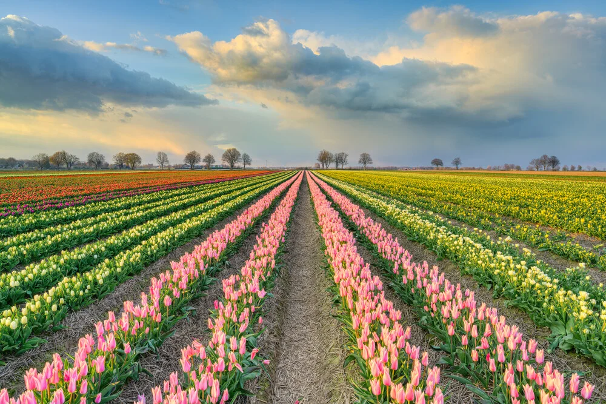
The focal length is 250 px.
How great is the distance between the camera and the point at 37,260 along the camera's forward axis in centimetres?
830

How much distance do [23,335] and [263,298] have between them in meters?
3.92

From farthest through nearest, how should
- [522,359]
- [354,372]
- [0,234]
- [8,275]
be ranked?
[0,234] > [8,275] > [354,372] > [522,359]

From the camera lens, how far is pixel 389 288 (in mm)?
6695

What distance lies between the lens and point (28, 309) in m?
4.43

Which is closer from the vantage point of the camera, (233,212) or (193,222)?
(193,222)

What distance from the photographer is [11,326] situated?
151 inches

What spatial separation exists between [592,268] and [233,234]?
1175 centimetres

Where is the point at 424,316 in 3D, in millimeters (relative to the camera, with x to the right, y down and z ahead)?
(2278, 2147, 4664)

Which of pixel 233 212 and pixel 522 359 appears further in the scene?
pixel 233 212

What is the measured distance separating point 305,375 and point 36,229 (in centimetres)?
1386

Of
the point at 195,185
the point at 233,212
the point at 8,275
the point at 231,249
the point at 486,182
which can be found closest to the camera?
the point at 8,275

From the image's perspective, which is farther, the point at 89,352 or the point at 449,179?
the point at 449,179

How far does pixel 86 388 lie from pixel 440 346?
4.67 m

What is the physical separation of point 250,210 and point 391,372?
36.5 ft

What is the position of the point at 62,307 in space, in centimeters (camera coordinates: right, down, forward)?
(-461, 202, 476)

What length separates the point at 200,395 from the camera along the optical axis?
295 cm

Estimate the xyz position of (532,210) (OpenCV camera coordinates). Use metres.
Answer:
(13.16, 0.49, 14.23)

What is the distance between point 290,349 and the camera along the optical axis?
4820mm

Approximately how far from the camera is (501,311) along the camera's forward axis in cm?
540

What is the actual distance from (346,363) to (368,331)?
0.86 metres

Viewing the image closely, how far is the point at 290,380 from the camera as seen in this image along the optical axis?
4.07m

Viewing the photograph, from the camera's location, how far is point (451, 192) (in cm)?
2448
